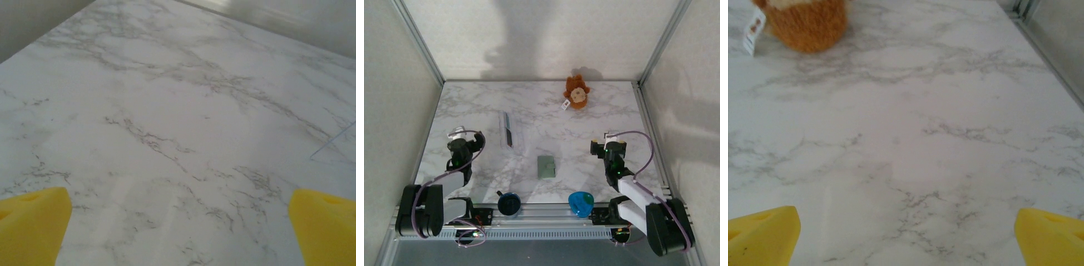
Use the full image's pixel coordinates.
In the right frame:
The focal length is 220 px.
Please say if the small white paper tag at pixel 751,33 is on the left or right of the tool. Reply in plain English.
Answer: For alignment with the small white paper tag at pixel 751,33, the direction of travel is left.
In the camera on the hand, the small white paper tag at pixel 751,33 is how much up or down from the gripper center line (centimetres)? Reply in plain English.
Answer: To bring the jaws onto the small white paper tag at pixel 751,33 vertically in the wrist view, the gripper should travel 7.4 cm up.
